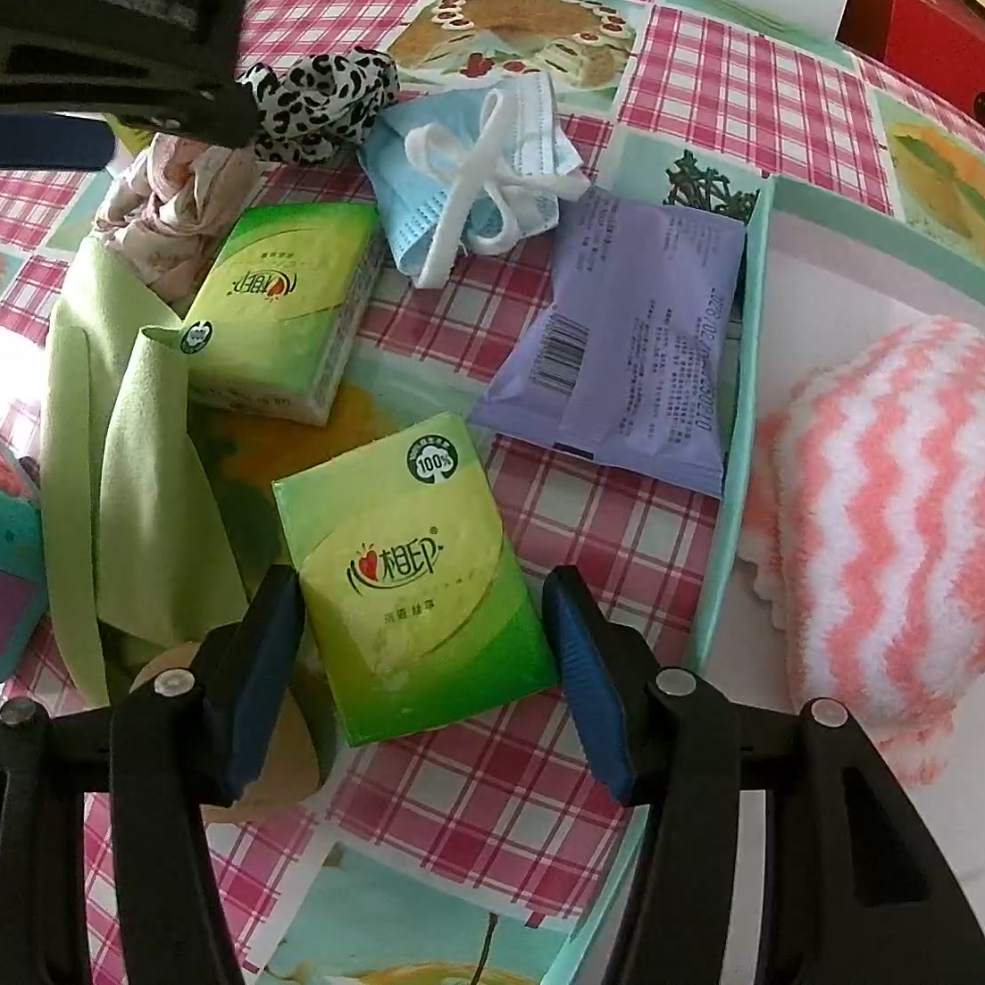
- To spot the green cloth at [135, 539] near the beginning of an edge-to-edge sweep of the photo, should the sweep begin at the left or right edge?
- left
- Looking at this photo directly, which side of the picture is the green cloth at [135, 539] on, left or right?
- left
